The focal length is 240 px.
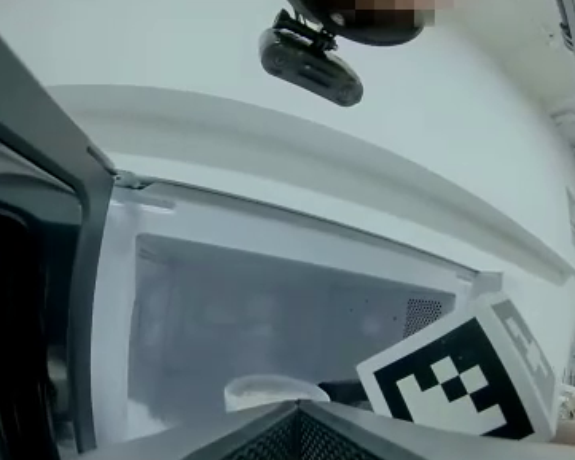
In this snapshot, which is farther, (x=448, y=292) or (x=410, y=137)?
(x=410, y=137)

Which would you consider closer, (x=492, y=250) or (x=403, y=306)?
(x=403, y=306)

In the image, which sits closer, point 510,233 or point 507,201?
point 507,201

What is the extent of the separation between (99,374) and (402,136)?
98.3 cm

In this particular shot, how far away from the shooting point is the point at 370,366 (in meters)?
0.095

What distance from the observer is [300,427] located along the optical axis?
7.9 centimetres

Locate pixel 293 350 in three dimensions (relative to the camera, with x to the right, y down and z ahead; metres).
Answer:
(0.011, 0.207, 0.377)

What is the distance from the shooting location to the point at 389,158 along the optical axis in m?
0.823

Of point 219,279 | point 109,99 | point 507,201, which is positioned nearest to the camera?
point 219,279

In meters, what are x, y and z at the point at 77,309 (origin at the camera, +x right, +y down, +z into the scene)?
(-0.090, 0.029, 0.080)

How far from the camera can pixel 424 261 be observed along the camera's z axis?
19.0 centimetres

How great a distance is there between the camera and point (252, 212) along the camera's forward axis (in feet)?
0.464

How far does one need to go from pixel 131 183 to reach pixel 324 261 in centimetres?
12.2

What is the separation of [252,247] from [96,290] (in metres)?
0.088

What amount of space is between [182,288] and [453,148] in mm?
1107

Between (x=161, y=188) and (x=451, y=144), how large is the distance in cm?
113.6

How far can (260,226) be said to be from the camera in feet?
0.467

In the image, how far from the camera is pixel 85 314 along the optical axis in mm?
85

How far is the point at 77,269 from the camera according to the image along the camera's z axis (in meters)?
0.080

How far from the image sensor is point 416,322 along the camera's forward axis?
0.235m

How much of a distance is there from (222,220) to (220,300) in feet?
0.860

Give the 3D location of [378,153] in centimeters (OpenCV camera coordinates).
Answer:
(30.7, -27.1, 81.2)

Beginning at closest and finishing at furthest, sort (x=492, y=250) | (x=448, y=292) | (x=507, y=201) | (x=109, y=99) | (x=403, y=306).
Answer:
(x=448, y=292)
(x=403, y=306)
(x=109, y=99)
(x=507, y=201)
(x=492, y=250)
